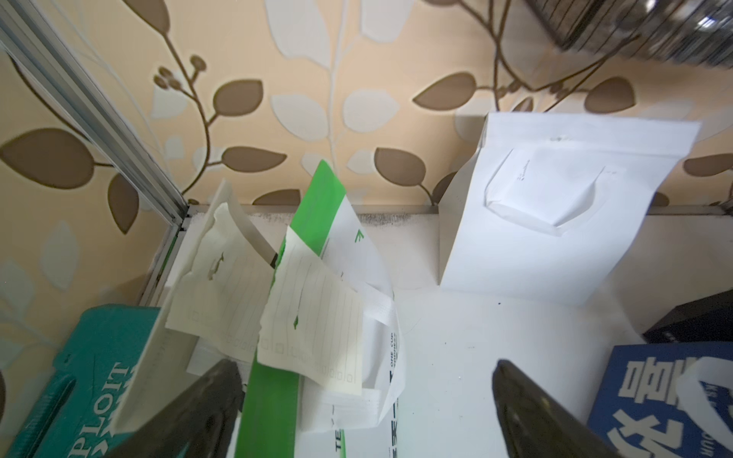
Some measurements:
Pixel (469,44) and pixel (629,131): distance? Use cm. Round it. Answer in JSON. Answer: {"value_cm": 20}
Estimate how far from the lens pixel (357,68) is. Use cm. Round it. Answer in JSON. Answer: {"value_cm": 33}
depth of pixel (134,337)
Use cm. Round it. Answer in JSON. Answer: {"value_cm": 31}
